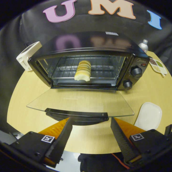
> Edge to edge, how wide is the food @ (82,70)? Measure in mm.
Maybe 46 millimetres.
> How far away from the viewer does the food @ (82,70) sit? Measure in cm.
The food @ (82,70) sits about 23.9 centimetres away.
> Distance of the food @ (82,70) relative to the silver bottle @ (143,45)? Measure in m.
They're about 0.367 metres apart.
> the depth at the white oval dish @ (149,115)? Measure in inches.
The depth is 9.4 inches.
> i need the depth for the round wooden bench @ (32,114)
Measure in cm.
Looks like 26.1 centimetres.
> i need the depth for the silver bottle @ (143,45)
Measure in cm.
Estimated at 27.8 centimetres.
